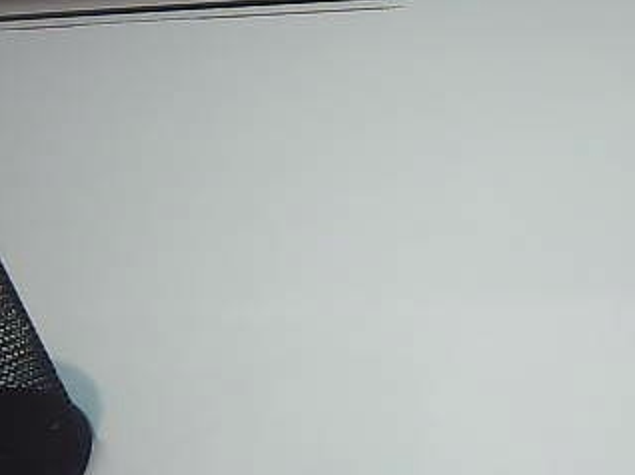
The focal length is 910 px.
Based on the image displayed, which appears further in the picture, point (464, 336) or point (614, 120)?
point (614, 120)

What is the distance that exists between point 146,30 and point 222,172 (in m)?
0.24

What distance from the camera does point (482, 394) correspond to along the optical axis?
0.969ft

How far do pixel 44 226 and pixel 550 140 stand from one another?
0.24 metres

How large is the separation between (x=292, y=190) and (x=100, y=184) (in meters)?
0.10

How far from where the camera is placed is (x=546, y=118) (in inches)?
17.90

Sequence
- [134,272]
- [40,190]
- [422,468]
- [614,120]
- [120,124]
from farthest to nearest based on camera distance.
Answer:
1. [120,124]
2. [40,190]
3. [614,120]
4. [134,272]
5. [422,468]

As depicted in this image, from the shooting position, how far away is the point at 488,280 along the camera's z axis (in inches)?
13.72

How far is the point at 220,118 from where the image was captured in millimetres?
523

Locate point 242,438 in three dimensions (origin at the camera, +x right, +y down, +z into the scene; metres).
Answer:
(-0.025, 0.066, 0.301)

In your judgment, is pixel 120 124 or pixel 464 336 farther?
pixel 120 124

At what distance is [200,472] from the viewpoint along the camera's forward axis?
0.29m

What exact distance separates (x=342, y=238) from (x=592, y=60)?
0.20 meters

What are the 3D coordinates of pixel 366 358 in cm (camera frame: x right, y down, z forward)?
(1.7, 4.3, 32.4)

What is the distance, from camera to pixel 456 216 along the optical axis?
393mm

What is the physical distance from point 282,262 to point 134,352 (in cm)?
7.2

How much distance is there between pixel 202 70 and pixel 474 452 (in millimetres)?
375

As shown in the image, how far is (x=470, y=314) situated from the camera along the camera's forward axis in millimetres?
334

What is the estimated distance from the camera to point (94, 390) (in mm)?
339

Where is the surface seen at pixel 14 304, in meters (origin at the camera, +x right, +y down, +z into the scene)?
(-0.088, 0.020, 0.285)

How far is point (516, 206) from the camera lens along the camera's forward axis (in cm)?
39.0

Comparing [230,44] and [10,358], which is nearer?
[10,358]

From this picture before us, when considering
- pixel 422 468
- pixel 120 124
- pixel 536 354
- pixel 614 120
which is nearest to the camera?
pixel 422 468
